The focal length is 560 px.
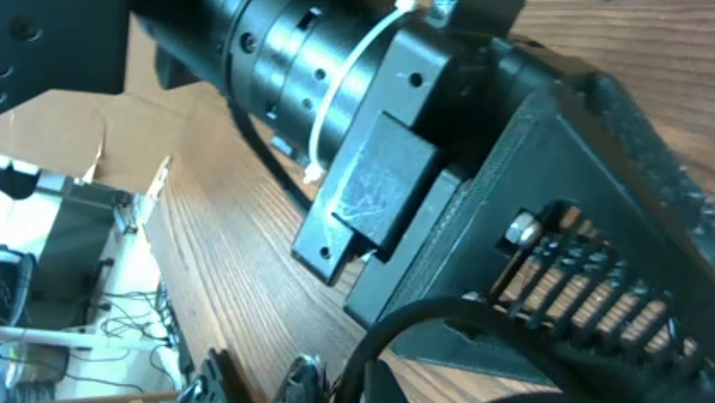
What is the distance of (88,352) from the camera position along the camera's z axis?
243.0 centimetres

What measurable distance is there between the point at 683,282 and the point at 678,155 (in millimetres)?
207

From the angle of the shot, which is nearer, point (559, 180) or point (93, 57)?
point (559, 180)

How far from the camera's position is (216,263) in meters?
0.664

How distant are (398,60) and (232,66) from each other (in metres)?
0.066

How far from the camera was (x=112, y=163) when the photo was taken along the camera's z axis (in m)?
0.872

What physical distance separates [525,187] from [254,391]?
18.83 inches

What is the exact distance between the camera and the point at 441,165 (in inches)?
4.55

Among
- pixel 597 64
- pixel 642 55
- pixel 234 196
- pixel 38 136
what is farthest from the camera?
pixel 38 136

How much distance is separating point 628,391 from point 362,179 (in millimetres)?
71

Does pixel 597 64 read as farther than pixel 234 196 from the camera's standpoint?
No

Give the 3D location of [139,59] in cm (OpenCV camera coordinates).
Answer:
(-32.7, -21.4, 82.7)

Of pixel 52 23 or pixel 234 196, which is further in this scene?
pixel 234 196

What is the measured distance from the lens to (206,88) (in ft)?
2.822

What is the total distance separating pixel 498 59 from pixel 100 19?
0.329 ft

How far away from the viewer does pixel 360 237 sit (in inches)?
4.90

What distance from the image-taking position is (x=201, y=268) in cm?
69.4

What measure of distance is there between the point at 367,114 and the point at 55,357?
2.805m

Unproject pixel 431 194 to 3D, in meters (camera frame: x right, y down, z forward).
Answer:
(0.015, -0.001, 0.115)

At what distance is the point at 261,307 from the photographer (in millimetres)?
557

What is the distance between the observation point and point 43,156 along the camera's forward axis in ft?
2.698

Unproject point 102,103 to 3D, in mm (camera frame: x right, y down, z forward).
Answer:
(-385, -148, 830)

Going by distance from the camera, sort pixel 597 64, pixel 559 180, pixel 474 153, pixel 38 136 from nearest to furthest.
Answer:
1. pixel 559 180
2. pixel 474 153
3. pixel 597 64
4. pixel 38 136
